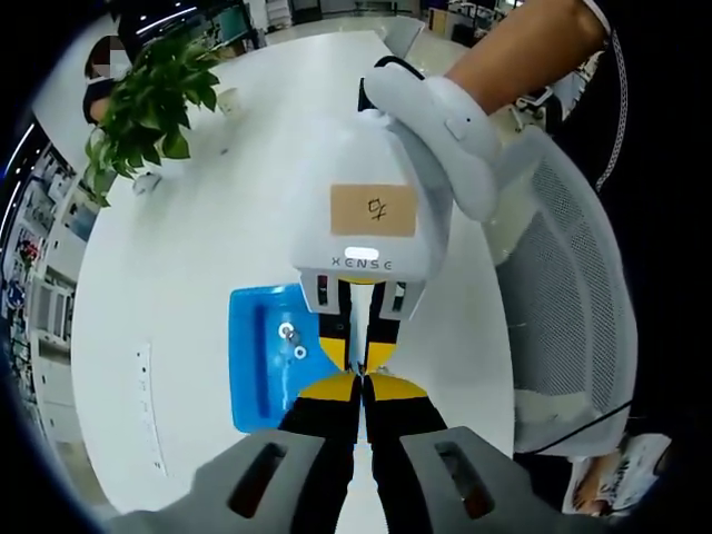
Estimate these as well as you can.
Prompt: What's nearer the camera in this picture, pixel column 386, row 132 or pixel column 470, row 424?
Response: pixel column 386, row 132

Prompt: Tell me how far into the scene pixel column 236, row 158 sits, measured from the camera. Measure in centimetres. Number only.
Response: 41.4

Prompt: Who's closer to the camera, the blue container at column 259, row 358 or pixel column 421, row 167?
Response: pixel column 421, row 167

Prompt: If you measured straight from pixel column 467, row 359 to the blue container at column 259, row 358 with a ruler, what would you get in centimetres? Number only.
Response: 26.2

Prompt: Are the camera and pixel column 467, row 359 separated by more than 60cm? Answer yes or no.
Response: no

